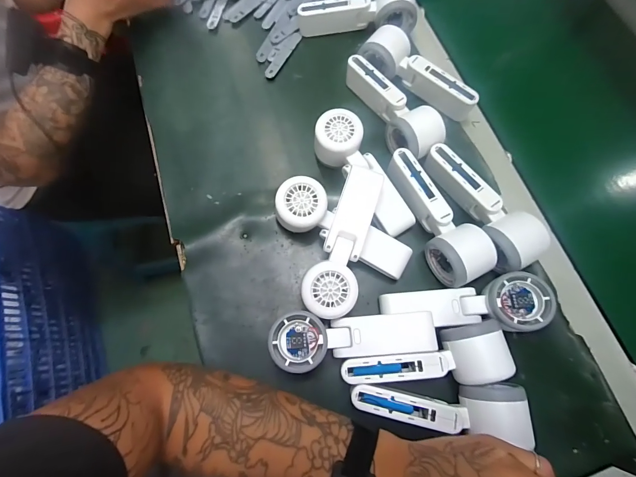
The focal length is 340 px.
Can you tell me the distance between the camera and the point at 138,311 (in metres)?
1.035

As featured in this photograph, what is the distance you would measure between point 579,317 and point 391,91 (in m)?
0.344

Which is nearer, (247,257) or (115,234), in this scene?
(247,257)

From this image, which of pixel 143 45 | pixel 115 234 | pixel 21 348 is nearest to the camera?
pixel 143 45

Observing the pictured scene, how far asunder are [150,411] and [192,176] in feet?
0.893

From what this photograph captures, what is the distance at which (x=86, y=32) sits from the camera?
1.397ft

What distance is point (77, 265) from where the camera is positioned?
3.066 feet

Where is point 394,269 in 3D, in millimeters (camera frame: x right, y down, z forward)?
(86, 35, 385)

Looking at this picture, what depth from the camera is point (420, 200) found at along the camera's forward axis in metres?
0.386

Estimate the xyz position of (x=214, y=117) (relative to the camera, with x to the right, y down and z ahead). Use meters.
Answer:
(-0.144, -0.168, 0.459)

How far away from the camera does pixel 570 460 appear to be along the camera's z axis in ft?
1.130

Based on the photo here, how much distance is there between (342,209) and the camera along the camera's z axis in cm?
36.4

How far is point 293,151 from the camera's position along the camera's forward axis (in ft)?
1.473

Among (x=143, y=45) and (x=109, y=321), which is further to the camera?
(x=109, y=321)

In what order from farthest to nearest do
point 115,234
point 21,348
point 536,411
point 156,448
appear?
point 115,234 → point 21,348 → point 536,411 → point 156,448

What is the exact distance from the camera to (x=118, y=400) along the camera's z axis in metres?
0.255

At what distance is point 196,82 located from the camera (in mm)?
470

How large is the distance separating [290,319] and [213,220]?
16.3 cm

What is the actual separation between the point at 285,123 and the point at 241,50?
141 millimetres

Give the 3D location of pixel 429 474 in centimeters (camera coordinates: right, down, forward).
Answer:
(8.4, 17.9, 26.1)

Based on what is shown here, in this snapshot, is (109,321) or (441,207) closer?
(441,207)

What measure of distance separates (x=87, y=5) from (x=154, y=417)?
484 mm

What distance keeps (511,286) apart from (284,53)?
42.8 centimetres
